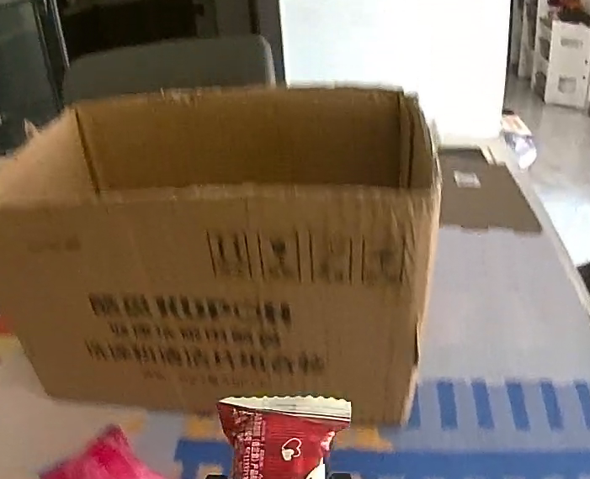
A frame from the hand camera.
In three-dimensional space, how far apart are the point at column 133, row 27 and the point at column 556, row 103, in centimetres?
It comes to 285.4 centimetres.
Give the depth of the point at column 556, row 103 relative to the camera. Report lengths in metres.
Maybe 3.178 metres.
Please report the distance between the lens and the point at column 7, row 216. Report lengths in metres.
It's roughly 0.221 metres from the lens.
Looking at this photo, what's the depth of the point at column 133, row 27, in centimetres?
It's roughly 318.4 centimetres from the lens.
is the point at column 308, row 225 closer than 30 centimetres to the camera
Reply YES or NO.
YES.
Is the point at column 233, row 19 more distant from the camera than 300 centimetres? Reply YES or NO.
NO.
